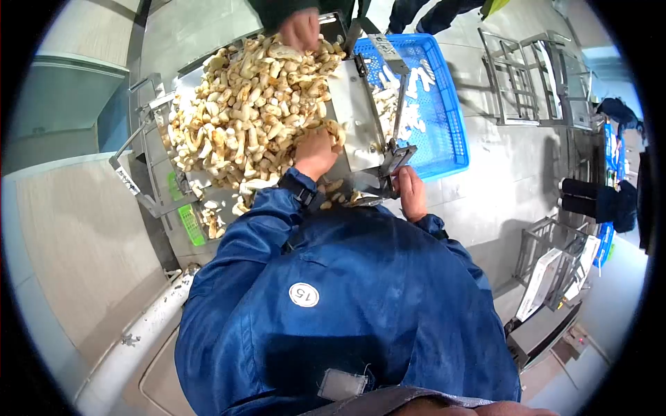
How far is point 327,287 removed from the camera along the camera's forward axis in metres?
0.217

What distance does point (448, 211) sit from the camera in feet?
4.648

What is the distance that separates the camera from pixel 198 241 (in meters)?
0.755

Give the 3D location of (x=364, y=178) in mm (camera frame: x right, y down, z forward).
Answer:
(101, -62, 577)

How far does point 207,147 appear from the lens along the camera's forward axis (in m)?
0.431

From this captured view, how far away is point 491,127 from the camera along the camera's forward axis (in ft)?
4.038

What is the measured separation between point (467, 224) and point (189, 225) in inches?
71.17

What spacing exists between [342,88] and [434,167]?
1.698 ft

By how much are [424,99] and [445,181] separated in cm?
78.6

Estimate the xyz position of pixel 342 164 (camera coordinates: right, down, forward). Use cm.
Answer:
(3.9, -9.4, 55.9)

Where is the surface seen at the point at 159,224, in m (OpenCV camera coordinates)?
(-1.360, 0.194, 1.335)

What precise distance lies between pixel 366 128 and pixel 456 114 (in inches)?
17.78

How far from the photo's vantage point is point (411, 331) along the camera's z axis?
170mm

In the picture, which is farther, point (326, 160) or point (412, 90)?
point (412, 90)

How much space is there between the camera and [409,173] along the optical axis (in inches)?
17.31

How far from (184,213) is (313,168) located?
2.185 ft

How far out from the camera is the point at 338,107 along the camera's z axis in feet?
1.696

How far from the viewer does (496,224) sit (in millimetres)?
1465

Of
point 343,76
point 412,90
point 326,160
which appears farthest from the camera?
point 412,90

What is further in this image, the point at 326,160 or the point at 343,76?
the point at 343,76

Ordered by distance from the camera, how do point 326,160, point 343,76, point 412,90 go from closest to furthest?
1. point 326,160
2. point 343,76
3. point 412,90

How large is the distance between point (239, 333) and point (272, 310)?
0.041 metres
